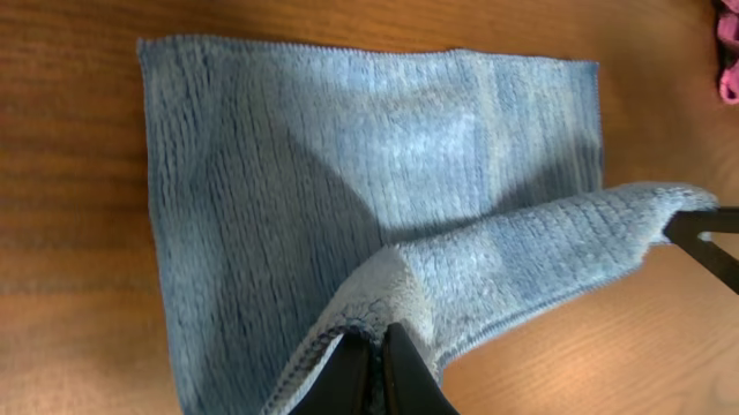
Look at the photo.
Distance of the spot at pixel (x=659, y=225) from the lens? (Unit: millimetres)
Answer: 216 mm.
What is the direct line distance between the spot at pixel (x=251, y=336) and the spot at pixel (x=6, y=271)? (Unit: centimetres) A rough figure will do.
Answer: 8 cm.
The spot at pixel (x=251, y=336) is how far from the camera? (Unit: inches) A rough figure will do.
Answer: 6 in.
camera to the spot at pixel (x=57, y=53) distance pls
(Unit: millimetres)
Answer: 133 mm.
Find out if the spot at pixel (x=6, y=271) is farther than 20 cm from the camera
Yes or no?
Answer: No.
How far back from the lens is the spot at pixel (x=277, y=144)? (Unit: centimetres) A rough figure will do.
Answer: 17 cm.
